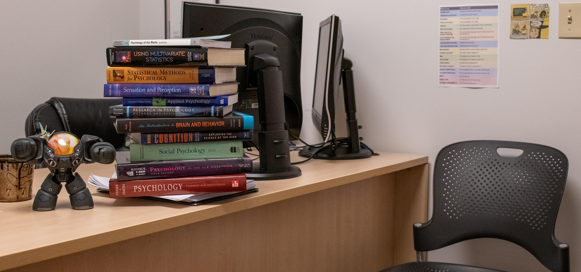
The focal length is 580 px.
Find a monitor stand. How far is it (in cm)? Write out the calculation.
Pixel: (270, 123)
Edge pixels: (269, 48), (275, 179)
Size in the image = sqrt((275 - 269)**2 + (179 - 48)**2) = 131 px
Actual size ~ 27.0 cm
Depth = focal length * actual size / size in the image = 580 * 27.0 / 131 = 119.5 cm
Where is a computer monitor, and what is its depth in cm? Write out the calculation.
Pixel: (329, 96)
Edge pixels: (330, 16), (337, 159)
Size in the image = sqrt((337 - 330)**2 + (159 - 16)**2) = 143 px
Actual size ~ 35.1 cm
Depth = focal length * actual size / size in the image = 580 * 35.1 / 143 = 142.4 cm
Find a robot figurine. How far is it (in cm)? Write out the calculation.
Pixel: (62, 164)
Edge pixels: (12, 154), (111, 162)
Size in the image = sqrt((111 - 12)**2 + (162 - 154)**2) = 99 px
Actual size ~ 16.1 cm
Depth = focal length * actual size / size in the image = 580 * 16.1 / 99 = 94.3 cm
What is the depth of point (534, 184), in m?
1.354
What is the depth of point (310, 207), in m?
1.369
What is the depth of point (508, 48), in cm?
146.6
